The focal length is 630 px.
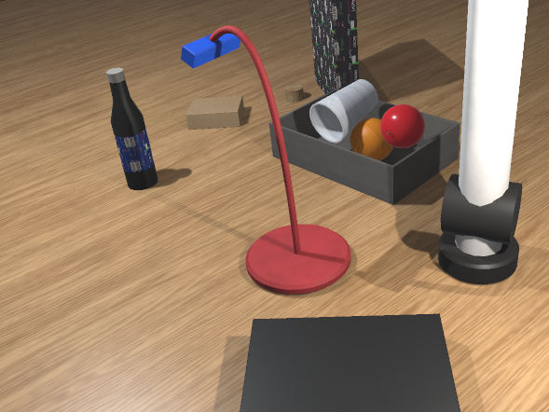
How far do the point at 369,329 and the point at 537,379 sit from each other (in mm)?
203

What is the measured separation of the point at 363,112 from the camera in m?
1.175

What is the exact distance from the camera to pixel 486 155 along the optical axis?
79.8 cm

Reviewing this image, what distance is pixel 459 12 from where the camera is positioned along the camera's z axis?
6.316 feet

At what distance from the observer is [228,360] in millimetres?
820

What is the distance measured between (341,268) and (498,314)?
22.4 centimetres

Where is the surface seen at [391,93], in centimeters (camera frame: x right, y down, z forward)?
(27.5, -26.3, 147.2)

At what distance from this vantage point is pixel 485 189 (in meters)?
0.827

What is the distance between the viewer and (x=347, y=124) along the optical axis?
1147 millimetres

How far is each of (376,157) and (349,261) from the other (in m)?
0.296

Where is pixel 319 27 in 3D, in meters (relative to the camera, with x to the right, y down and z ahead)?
(0.102, -0.406, 1.431)

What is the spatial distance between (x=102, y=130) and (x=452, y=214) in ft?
2.977

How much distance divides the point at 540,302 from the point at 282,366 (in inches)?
14.48

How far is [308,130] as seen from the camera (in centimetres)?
131.6

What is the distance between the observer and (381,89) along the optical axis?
1.497m

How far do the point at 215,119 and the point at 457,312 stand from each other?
751 mm

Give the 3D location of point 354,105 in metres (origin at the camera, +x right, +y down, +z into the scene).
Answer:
(0.148, -0.185, 1.158)

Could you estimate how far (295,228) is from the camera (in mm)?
939
